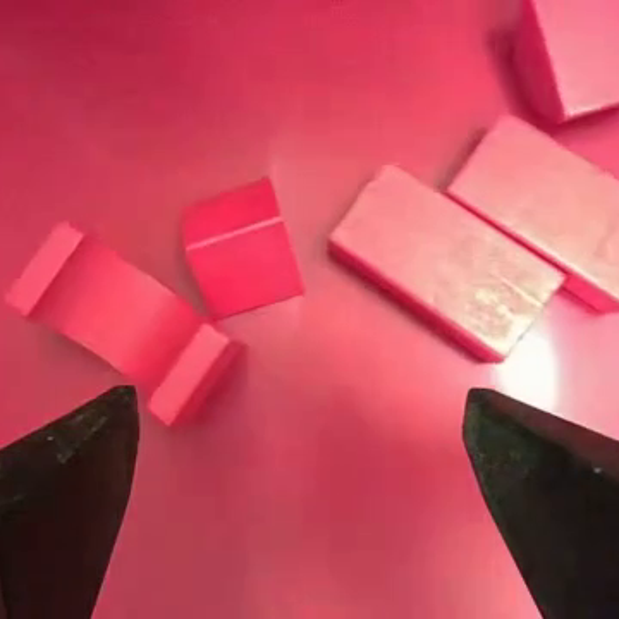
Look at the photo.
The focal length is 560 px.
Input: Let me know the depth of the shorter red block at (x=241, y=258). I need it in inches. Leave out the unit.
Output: 6.6
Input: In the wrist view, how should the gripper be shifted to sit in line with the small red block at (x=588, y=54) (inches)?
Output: right 3.4, up 2.8
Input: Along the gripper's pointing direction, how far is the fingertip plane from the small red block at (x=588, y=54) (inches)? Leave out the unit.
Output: 3.1
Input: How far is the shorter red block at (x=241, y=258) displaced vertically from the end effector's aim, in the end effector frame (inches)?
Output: up 0.5
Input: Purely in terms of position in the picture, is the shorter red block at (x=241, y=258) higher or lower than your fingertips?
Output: higher
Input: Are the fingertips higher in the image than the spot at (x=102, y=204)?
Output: no
